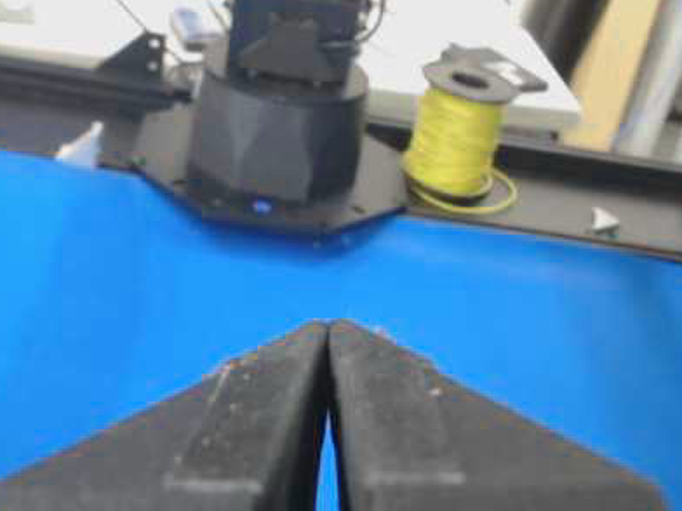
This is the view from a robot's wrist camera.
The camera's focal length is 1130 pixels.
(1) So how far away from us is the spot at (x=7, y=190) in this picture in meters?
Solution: around 0.770 m
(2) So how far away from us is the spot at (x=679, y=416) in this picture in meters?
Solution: around 0.630 m
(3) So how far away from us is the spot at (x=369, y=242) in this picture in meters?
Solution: around 0.763 m
